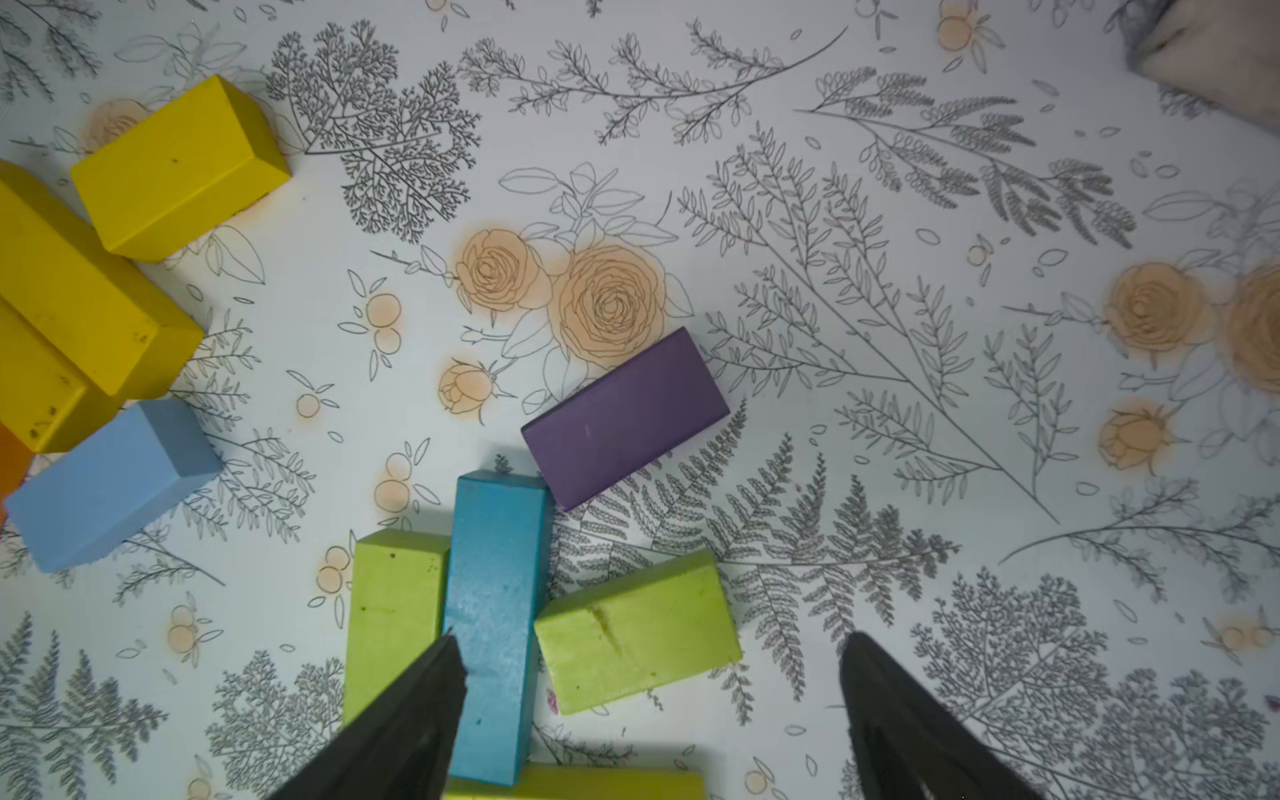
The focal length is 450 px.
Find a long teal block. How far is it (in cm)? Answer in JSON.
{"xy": [495, 623], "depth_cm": 14.5}
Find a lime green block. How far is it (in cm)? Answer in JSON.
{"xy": [636, 631], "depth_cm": 14.0}
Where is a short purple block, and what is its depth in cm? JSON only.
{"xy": [625, 417], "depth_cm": 14.0}
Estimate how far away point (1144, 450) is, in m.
0.14
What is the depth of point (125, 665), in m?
0.17
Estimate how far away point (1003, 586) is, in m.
0.15
